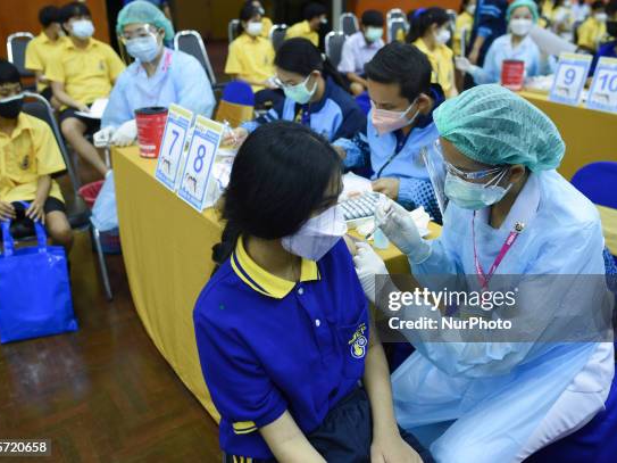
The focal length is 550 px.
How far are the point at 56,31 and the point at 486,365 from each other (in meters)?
4.42

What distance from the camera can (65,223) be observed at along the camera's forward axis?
2.57 m

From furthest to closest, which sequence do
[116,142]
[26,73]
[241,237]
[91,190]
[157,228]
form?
[26,73] > [91,190] > [116,142] > [157,228] > [241,237]

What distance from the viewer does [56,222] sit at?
255cm

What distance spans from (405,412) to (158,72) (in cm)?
232

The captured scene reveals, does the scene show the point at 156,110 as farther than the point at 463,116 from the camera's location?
Yes

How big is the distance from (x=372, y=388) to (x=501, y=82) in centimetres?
332

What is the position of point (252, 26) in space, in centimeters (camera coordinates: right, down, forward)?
(-53, -196, 524)

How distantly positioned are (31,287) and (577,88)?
3178 millimetres

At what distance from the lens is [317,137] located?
1.03 m

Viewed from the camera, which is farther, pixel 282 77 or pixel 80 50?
pixel 80 50

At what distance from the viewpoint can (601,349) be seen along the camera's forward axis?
3.82 ft

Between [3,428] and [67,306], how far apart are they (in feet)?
1.94

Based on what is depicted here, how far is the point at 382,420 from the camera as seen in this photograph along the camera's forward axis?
1176 mm

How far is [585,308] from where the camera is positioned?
114cm

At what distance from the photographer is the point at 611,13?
4.00 m

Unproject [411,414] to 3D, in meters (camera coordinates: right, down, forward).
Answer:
(0.26, 0.47, 1.39)

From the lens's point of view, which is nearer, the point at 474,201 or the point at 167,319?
the point at 474,201

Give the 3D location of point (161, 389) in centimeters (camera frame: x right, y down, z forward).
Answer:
(-57, 62, 214)

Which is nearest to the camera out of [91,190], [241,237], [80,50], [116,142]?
[241,237]

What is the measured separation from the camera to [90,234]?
328 centimetres

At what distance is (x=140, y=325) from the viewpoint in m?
2.56

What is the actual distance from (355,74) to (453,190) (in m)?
4.55
